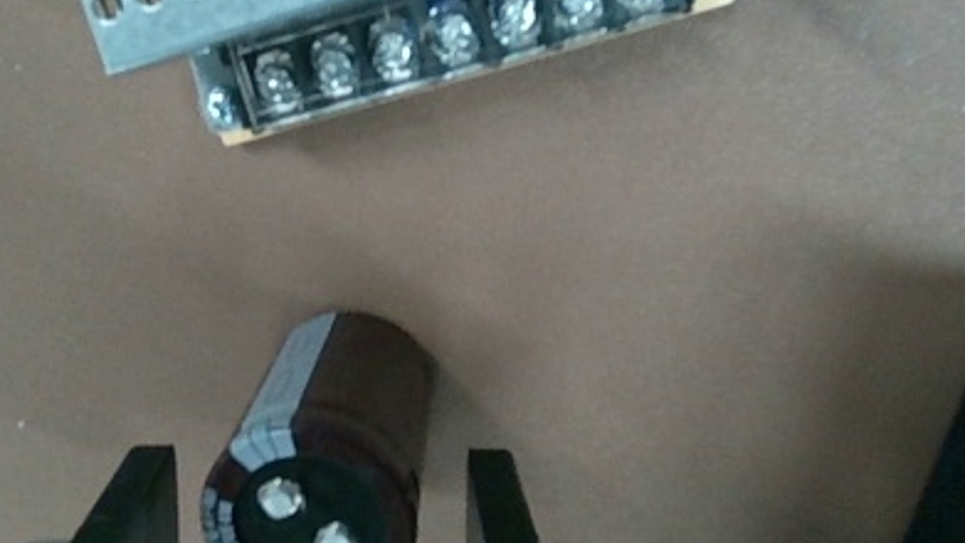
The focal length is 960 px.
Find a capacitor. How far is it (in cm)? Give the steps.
Position in the image: (312, 489)
Opposite edges: (222, 452), (418, 474)
Span in the image = √((418 - 222)² + (474 - 452)²) = 197 px
Actual span ≈ 2.6 cm
Distance from the camera = focal length · actual span / span in the image = 960 · 2.6 / 197 = 12.7 cm
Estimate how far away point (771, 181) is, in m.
0.156
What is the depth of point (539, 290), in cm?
16.3
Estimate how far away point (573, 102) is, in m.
0.156
